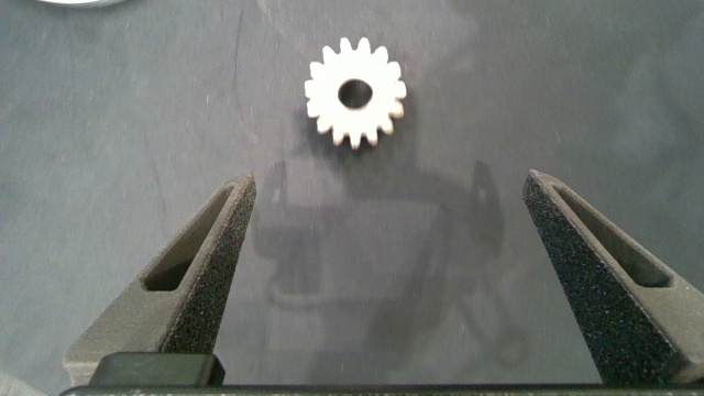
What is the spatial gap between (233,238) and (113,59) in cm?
13.2

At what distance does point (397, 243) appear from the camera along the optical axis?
0.629 feet

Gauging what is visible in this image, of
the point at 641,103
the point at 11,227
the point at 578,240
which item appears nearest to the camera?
the point at 578,240

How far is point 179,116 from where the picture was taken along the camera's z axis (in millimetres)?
178

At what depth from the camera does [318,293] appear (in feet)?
0.657

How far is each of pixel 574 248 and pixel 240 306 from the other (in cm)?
17.2

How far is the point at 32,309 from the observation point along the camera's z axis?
207mm

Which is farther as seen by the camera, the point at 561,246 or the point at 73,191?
the point at 73,191

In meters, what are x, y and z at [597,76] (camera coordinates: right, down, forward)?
(0.114, -0.058, 0.168)

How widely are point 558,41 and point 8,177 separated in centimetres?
28.5

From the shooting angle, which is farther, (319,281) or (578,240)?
(319,281)

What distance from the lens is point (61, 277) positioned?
20.1 cm

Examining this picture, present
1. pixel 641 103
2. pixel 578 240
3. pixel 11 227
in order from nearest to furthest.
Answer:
pixel 578 240 → pixel 641 103 → pixel 11 227

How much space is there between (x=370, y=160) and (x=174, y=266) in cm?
11.4

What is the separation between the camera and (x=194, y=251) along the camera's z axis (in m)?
0.092

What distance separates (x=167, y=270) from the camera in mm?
85

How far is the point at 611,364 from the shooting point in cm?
8.2

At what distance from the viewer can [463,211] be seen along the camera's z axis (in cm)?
18.6

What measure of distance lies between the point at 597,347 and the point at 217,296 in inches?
3.79

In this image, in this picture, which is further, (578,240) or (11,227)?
(11,227)

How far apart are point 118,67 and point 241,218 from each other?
0.122 meters

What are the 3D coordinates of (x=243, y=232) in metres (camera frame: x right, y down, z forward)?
(-0.037, 0.011, 0.117)

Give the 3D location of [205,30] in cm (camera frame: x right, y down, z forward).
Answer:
(-7.2, -8.0, 16.8)
